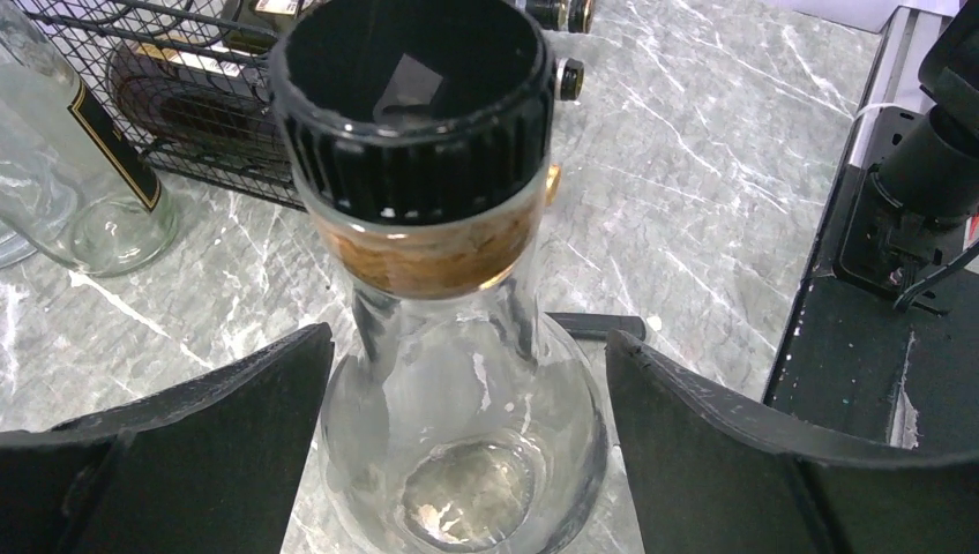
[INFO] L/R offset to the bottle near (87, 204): 23.2 cm to the left.
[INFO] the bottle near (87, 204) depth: 29.0 cm.
